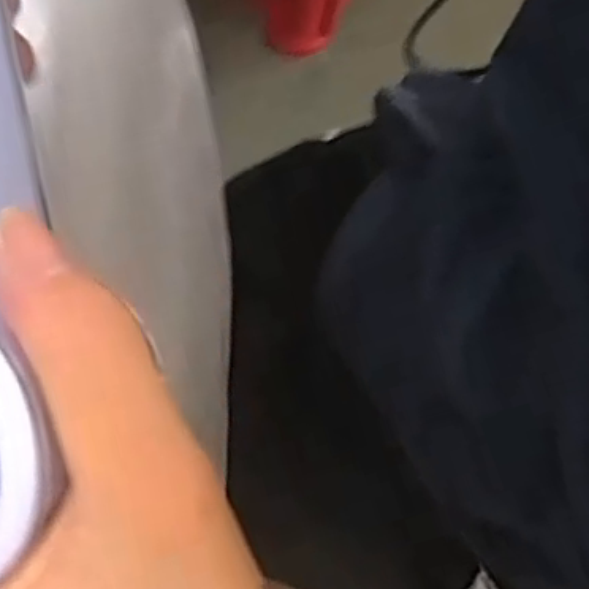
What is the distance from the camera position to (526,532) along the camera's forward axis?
435 millimetres

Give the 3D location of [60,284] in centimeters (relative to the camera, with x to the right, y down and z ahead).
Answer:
(-4.2, -0.2, 15.6)

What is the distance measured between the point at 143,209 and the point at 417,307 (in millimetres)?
155

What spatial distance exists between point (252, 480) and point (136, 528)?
309 millimetres

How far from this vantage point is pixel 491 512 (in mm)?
444

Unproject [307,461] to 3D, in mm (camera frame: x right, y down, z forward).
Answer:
(5, 82, 462)

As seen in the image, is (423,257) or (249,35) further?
(249,35)

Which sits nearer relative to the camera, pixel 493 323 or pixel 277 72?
pixel 493 323

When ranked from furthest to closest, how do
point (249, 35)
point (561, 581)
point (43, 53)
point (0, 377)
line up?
point (249, 35)
point (561, 581)
point (43, 53)
point (0, 377)

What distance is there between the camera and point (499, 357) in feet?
1.421

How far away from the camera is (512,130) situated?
43.4cm

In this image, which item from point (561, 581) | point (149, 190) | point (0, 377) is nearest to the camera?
point (0, 377)

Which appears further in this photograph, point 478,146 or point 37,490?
point 478,146

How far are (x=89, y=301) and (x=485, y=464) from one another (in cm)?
31.9

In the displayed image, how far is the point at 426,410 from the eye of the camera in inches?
17.78

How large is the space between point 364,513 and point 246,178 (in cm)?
20.0

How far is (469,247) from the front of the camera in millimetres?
445

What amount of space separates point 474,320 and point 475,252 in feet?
0.107

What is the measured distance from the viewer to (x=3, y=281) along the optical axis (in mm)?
152

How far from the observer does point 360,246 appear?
18.28 inches

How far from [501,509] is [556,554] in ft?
0.096

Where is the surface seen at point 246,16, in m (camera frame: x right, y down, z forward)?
(-0.062, -0.365, 1.132)

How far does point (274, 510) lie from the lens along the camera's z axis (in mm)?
463
